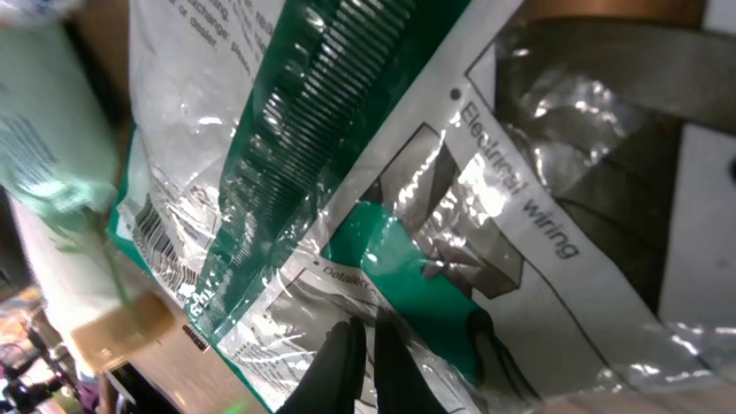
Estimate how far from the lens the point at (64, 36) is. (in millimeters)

132 mm

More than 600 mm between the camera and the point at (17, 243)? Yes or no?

No

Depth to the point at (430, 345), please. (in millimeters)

82 mm

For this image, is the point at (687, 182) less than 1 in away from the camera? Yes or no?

No

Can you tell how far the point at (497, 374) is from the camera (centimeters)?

7.5 cm

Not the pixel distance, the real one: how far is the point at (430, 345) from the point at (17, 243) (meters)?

0.406 m

